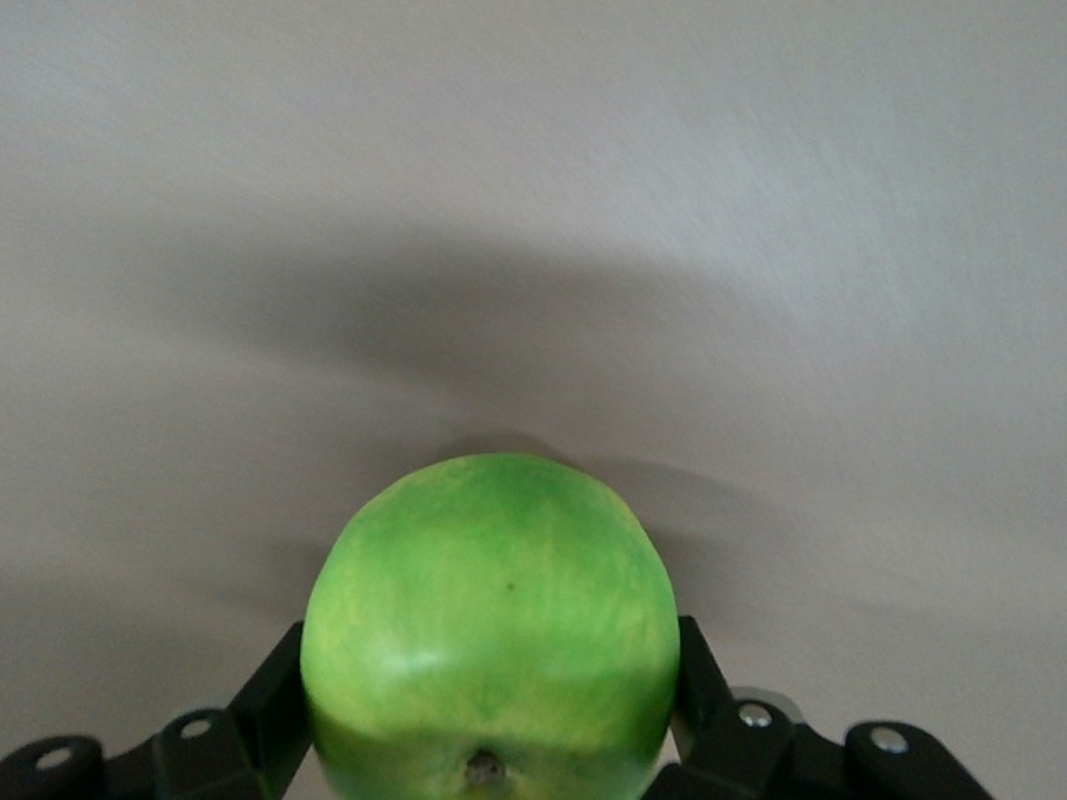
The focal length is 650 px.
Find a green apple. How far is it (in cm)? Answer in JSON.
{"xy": [490, 645], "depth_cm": 10.6}
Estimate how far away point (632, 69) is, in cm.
15.1
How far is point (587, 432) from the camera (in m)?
0.171
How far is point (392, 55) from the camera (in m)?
0.156
